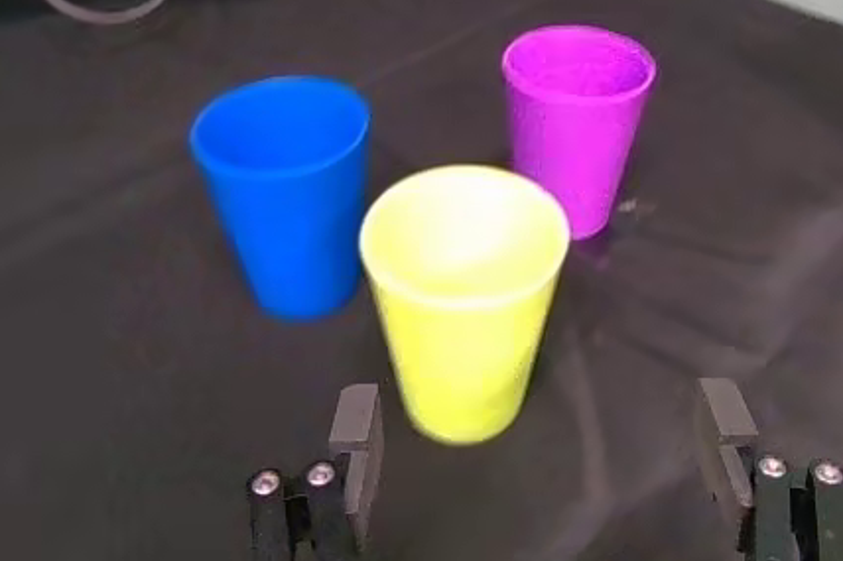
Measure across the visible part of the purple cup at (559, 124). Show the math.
True size: about 5.4 cm
Edges: (508, 108), (630, 147)
Apparent size = sqrt((630 - 508)^2 + (147 - 108)^2) = 128 px
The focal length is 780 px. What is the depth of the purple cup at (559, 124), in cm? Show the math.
Depth = focal length * true size / apparent size = 780 * 5.4 / 128 = 32.9 cm
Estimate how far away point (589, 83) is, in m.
0.37
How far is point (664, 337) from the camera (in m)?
0.32
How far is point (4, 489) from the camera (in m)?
0.26
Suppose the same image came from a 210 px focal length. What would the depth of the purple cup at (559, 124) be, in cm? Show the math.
Depth = focal length * true size / apparent size = 210 * 5.4 / 128 = 8.9 cm
